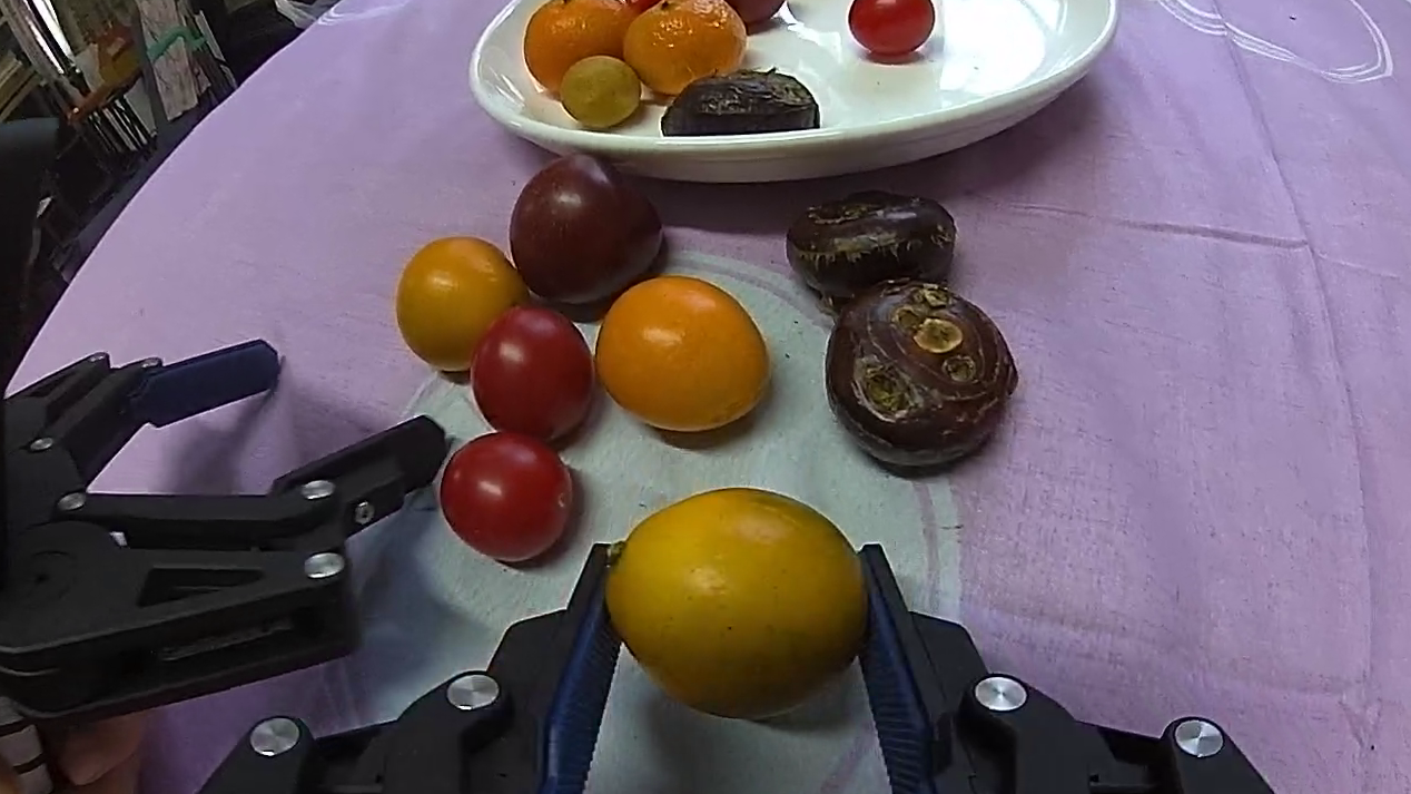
**Question:** What does the yellow fruit measure across? [millimeters] Leave out the unit.
**Answer:** 37

**Question:** What's the depth of the yellow fruit in this frame? [millimeters] Leave out the unit.
**Answer:** 94

**Question:** please estimate depth for the white plate
[millimeters] Leave out the unit.
**Answer:** 159

